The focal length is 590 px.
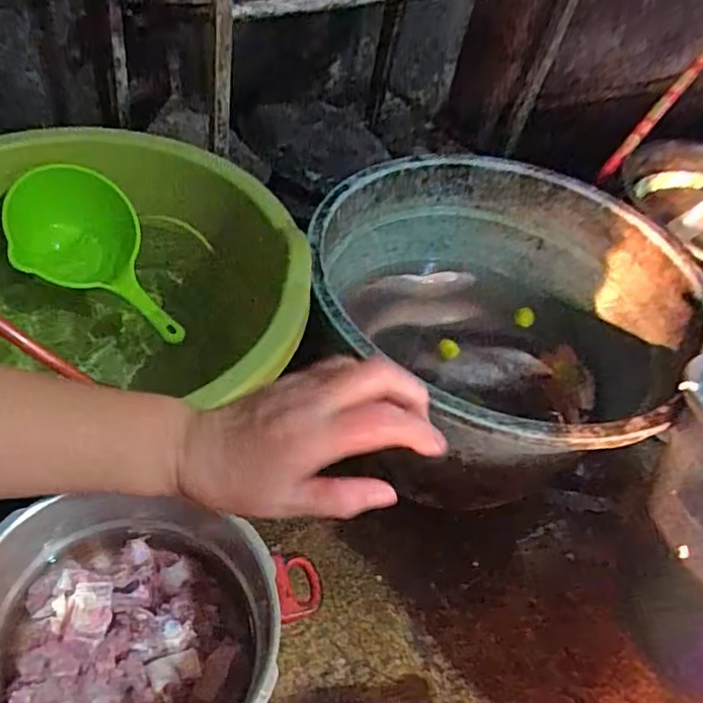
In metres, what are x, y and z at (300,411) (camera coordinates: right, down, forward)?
(-0.028, 0.034, 0.308)

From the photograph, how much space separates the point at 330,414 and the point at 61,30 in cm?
108.4

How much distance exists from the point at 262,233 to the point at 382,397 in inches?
20.48

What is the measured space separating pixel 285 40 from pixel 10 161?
73.3 centimetres

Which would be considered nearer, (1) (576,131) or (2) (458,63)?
(2) (458,63)

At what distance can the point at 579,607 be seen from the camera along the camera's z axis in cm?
78.0

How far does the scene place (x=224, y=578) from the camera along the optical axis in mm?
632

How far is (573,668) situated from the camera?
2.361 ft

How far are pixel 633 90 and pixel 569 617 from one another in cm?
156.0

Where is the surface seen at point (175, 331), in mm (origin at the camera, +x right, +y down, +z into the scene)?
(-226, -21, 737)

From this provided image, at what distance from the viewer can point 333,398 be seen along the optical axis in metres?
0.308

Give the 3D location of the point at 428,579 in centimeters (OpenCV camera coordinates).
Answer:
(9.9, 30.4, 76.2)

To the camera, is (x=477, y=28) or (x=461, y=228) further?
(x=477, y=28)

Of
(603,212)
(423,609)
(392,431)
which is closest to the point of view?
(392,431)

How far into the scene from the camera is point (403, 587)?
2.449 feet

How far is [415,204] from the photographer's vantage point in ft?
3.091

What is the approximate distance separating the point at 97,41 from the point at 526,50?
33.13 inches

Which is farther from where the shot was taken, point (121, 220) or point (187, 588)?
point (121, 220)

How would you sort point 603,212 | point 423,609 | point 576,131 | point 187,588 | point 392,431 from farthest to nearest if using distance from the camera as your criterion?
point 576,131 > point 603,212 > point 423,609 > point 187,588 > point 392,431

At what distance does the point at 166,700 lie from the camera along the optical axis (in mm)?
526

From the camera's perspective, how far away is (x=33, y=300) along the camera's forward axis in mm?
761

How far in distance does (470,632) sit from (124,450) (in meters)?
0.588

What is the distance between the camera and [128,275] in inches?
29.19
